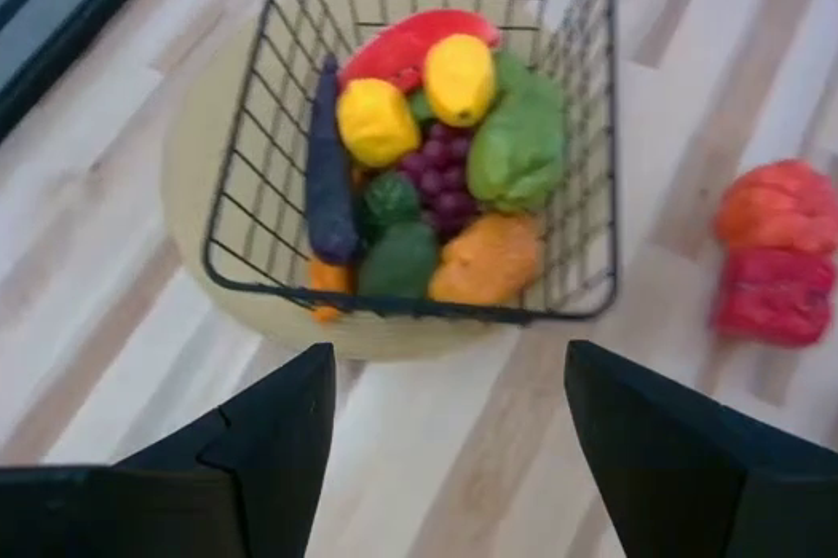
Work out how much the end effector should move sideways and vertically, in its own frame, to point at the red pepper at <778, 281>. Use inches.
Right 8.6 inches; down 2.1 inches
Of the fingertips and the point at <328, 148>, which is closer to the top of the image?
The point at <328, 148>
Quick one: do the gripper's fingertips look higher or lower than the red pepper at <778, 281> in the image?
Lower
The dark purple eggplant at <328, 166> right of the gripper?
No
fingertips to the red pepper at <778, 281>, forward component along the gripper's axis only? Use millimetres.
197 millimetres
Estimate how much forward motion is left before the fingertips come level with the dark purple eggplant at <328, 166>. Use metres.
0.268 metres
